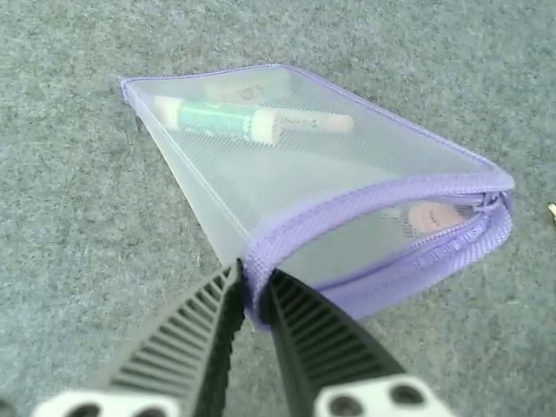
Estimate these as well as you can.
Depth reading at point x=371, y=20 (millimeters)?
329 mm.
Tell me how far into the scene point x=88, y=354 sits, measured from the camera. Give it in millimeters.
254 mm.
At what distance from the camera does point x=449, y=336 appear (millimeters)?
310 mm.
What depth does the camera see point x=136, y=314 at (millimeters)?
264 mm.
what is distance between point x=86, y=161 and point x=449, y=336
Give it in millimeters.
300 mm.
